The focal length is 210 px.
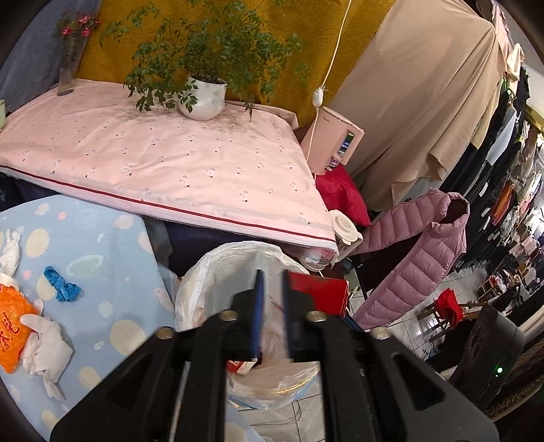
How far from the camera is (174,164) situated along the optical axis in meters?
0.403

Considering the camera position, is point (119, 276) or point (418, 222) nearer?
point (119, 276)

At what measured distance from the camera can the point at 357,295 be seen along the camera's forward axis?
1.278 m

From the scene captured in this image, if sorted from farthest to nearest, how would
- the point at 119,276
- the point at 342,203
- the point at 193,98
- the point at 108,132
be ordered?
the point at 342,203 → the point at 193,98 → the point at 108,132 → the point at 119,276

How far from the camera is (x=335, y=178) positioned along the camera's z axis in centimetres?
80.0

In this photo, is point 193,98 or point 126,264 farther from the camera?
point 193,98

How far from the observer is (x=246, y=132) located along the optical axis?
664mm

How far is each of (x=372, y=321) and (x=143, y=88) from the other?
1.069m

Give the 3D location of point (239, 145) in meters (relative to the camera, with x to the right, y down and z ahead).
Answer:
(-0.096, -0.216, 0.571)

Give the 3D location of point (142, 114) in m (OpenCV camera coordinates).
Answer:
(-0.406, -0.332, 0.500)

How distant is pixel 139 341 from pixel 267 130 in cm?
75.6

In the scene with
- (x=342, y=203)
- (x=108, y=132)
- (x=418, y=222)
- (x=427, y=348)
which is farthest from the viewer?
(x=427, y=348)

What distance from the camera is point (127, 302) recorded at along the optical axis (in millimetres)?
221

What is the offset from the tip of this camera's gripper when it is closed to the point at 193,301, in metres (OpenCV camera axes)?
(-0.109, 0.076, 0.127)

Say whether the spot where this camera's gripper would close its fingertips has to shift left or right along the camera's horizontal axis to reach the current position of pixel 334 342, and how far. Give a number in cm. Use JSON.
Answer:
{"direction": "right", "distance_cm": 2.2}

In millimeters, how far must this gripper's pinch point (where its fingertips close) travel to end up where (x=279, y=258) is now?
241

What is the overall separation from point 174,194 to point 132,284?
0.575 ft

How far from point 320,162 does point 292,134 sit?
0.540ft

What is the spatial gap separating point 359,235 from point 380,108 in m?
0.584

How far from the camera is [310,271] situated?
76.6 centimetres

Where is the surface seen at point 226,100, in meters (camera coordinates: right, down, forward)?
(-0.199, -0.523, 0.788)

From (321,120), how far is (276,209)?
43.4 centimetres

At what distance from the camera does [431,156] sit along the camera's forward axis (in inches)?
26.95

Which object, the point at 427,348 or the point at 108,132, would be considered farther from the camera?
the point at 427,348

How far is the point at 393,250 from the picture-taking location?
707 millimetres

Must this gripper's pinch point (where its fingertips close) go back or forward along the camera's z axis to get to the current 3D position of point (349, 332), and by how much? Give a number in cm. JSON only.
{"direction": "back", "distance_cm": 6.2}

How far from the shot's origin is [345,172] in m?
0.924
